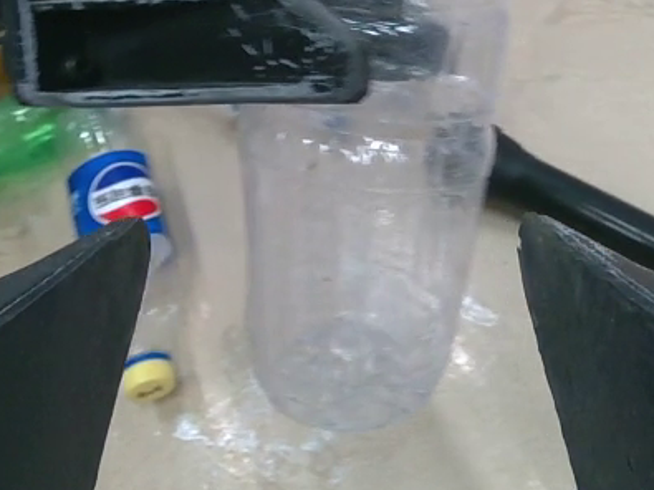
How far off is the cap at pixel (148, 381) from the hand's fingertips? 0.273 m
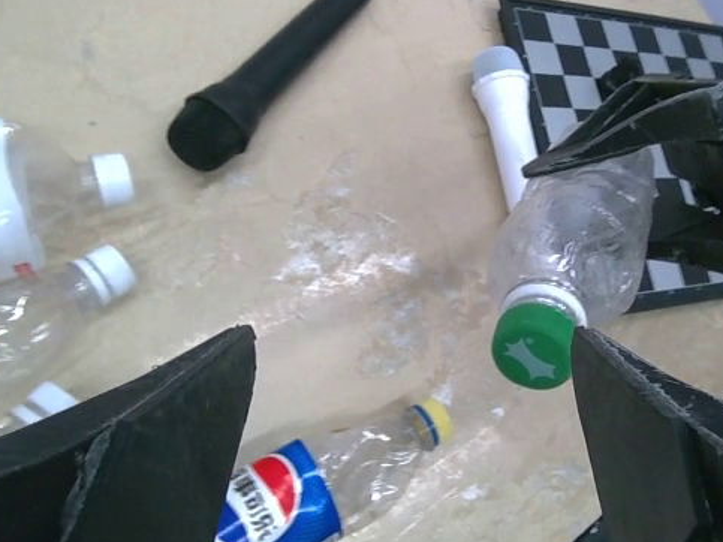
How far off is the white microphone at pixel (502, 80) from the hand's fingertips? 0.376 m
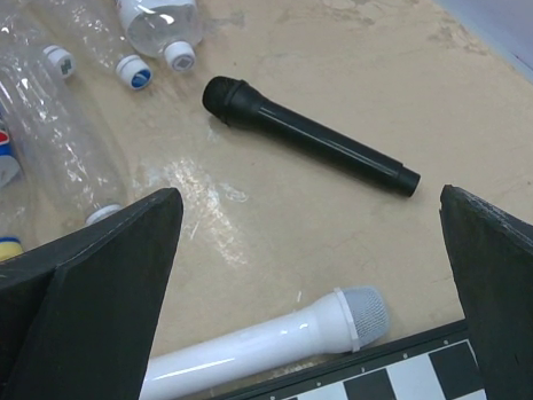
How far off is the black microphone at pixel (232, 101) from the hand's fingertips? 0.315 m
